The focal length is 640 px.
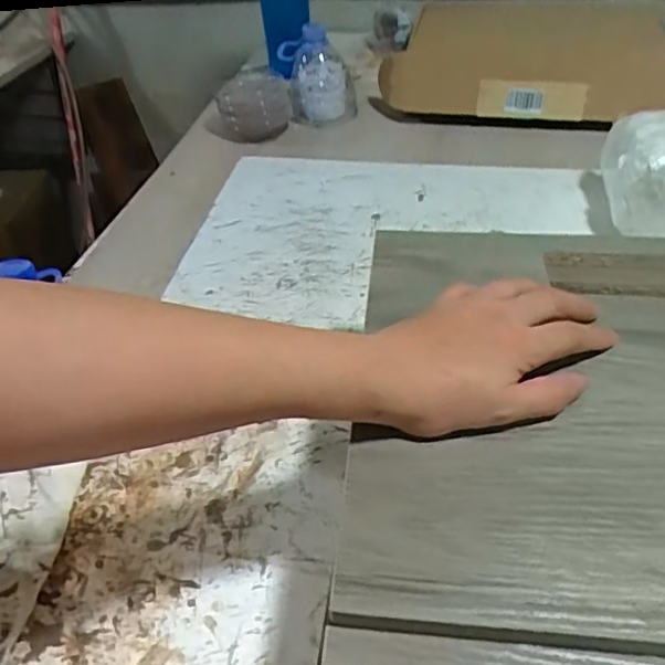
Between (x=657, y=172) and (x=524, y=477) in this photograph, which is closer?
(x=524, y=477)

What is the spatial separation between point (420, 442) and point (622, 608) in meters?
0.113

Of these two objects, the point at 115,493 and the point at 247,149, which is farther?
the point at 247,149

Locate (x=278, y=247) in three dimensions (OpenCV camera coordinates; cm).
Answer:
(-5.8, -9.2, 69.4)

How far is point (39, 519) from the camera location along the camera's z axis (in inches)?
17.52

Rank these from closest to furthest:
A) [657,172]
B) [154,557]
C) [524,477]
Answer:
1. [524,477]
2. [154,557]
3. [657,172]

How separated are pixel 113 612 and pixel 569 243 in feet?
1.289

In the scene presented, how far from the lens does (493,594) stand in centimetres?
26.8

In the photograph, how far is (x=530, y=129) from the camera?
84.0 cm

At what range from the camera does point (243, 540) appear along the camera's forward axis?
0.429m

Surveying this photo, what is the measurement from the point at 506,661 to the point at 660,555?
0.083 m

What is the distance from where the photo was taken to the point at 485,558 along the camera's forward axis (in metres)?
0.278

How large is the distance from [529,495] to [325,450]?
0.689 feet

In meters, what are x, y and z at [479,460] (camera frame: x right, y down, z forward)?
(0.073, 0.063, 0.318)

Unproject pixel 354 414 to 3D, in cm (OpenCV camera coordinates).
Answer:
(1.0, 3.9, 30.7)

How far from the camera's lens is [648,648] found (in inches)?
9.93

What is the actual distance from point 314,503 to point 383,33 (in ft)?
3.004

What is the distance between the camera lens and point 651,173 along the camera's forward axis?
1.982 feet

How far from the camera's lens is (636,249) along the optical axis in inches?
17.95

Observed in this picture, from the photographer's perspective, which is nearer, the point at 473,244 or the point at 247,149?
the point at 473,244

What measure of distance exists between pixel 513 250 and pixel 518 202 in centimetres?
31.6

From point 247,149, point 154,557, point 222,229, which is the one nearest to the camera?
point 154,557

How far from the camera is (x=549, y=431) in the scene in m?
0.329
